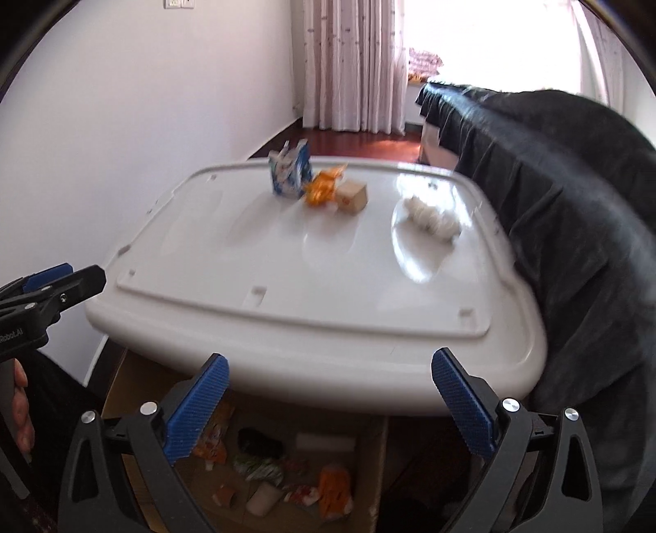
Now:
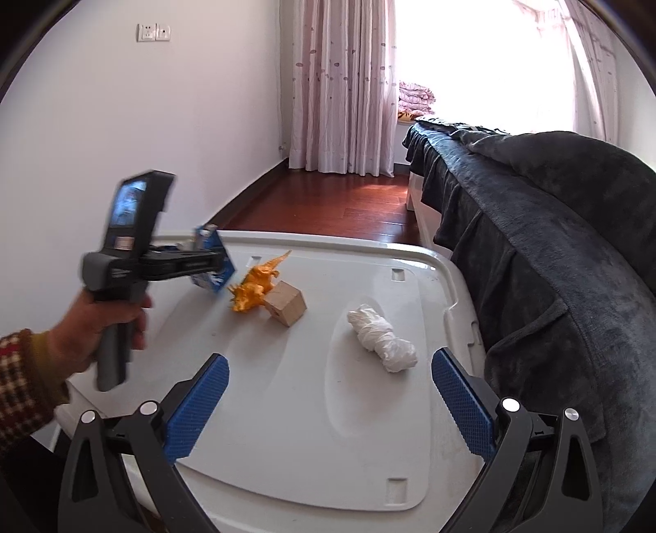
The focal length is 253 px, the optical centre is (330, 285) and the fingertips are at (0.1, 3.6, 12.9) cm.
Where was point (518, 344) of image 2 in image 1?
[531, 219]
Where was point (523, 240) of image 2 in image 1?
[527, 156]
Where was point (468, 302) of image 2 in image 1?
[489, 207]
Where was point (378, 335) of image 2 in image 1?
[430, 212]
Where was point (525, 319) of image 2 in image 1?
[533, 203]
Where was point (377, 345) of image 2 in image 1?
[430, 219]
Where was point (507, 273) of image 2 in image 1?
[517, 179]
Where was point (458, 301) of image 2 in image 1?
[482, 204]
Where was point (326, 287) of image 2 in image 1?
[379, 191]
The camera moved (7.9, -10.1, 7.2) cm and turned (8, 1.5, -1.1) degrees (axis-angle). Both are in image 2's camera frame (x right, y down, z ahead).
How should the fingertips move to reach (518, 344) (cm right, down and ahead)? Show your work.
Match in image 1: (531, 219)
Lens distortion: too large to triangulate
Depth ≈ 18.5 cm
Right of the camera ≈ 17.7 cm
Down from the camera ≈ 5.6 cm
From the fingertips = (right, down, depth) - fingertips = (17.7, 5.6, 18.5) - (0.1, 3.6, 12.9) = (17.6, 2.0, 5.6) cm
Between the fingers? no
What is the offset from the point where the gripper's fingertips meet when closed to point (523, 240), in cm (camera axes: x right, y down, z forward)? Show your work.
Match in image 1: (527, 156)
Lens distortion: too large to triangulate
Depth ≈ 22.1 cm
Right of the camera ≈ 21.8 cm
Down from the camera ≈ -5.1 cm
From the fingertips = (right, down, depth) - fingertips = (21.8, -5.1, 22.1) - (0.1, 3.6, 12.9) = (21.7, -8.7, 9.2) cm
Between the fingers? no
